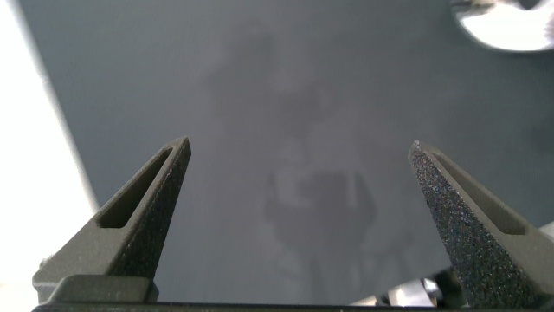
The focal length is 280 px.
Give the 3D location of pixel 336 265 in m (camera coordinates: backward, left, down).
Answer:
(-0.350, -0.074, 0.137)

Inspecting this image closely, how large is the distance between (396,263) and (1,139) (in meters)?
0.577

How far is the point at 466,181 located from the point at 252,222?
0.295 meters

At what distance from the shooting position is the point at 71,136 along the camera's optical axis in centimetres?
39.6

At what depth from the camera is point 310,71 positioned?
0.355 meters

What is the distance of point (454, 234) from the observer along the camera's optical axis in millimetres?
92

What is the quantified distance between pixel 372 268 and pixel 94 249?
1.117 ft

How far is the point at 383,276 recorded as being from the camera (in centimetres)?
34.3

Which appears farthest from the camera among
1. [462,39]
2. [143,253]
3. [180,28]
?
[180,28]

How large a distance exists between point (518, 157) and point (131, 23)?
52.1 cm

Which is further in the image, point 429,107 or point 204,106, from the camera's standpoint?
point 204,106

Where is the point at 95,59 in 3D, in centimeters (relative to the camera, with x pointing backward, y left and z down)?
(-39.1, 25.4, -13.5)

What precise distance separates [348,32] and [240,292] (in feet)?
1.178

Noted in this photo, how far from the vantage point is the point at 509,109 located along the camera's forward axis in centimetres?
32.6

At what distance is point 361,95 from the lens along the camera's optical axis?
0.347m

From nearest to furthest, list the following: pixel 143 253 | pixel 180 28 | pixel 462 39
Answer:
1. pixel 143 253
2. pixel 462 39
3. pixel 180 28

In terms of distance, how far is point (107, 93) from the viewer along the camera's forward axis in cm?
38.9

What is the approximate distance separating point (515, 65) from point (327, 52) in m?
0.218

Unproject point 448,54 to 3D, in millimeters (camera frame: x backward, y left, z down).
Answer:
(-334, -206, -122)

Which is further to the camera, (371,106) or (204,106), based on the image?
(204,106)

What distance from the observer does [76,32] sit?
0.395 meters

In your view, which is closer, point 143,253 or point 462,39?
point 143,253

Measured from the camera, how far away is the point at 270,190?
1.186 ft
